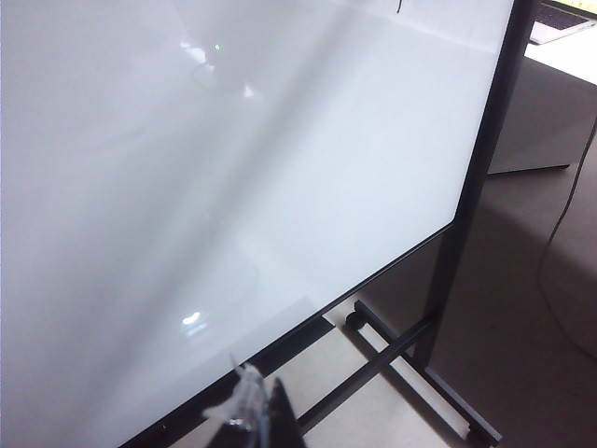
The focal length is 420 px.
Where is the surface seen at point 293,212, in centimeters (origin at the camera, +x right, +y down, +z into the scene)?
(-1.5, -1.4, 47.6)

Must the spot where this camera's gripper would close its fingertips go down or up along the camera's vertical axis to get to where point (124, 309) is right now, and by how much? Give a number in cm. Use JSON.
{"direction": "down", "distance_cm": 4.3}

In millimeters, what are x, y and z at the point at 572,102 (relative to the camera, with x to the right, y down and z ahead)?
(1026, -474, 1641)

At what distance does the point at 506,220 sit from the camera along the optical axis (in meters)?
1.719

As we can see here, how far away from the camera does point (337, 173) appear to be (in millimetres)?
485

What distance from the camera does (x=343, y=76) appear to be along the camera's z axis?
16.06 inches

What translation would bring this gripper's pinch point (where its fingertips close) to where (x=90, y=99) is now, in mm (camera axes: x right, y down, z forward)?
(-136, -123, 192)

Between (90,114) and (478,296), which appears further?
(478,296)

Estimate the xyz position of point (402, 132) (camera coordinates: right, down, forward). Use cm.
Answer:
(11.8, -11.4, 51.9)

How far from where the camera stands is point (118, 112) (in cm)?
30.2

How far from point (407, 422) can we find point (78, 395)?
98.9cm

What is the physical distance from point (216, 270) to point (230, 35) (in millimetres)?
236

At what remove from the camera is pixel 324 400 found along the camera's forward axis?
36.17 inches

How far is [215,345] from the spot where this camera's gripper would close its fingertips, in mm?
461

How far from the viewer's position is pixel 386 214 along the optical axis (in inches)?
24.00

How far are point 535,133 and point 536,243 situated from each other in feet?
1.518

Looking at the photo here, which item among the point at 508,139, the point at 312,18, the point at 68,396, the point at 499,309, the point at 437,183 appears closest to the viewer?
the point at 312,18

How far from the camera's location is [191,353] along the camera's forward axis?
509 millimetres

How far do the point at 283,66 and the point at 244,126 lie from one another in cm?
6.0

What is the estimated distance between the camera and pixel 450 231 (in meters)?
0.820

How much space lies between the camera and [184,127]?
13.31 inches

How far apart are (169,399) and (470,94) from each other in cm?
55.2

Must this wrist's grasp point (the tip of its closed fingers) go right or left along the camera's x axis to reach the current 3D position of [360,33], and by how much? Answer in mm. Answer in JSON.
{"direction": "right", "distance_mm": 59}

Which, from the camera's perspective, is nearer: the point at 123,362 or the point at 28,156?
the point at 28,156

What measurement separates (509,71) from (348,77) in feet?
0.943

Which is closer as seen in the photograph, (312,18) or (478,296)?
(312,18)

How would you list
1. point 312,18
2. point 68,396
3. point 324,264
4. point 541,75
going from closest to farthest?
point 312,18
point 68,396
point 324,264
point 541,75
